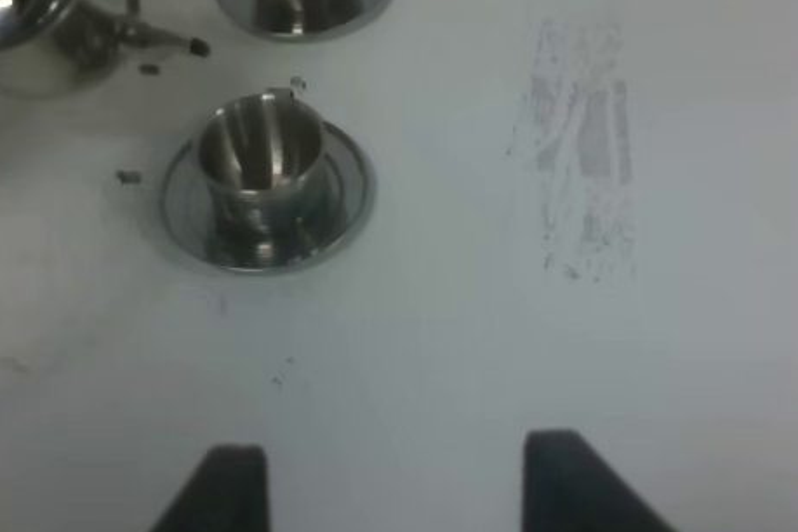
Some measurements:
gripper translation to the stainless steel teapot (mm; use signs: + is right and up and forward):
-104, 6, 249
